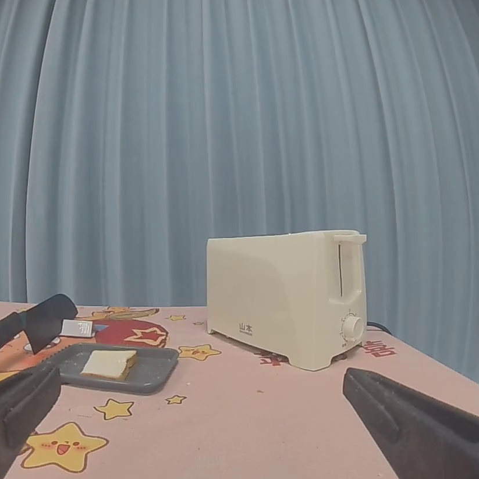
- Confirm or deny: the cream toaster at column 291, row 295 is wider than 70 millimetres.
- Yes.
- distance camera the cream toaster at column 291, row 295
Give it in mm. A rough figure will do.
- Maybe 343 millimetres.
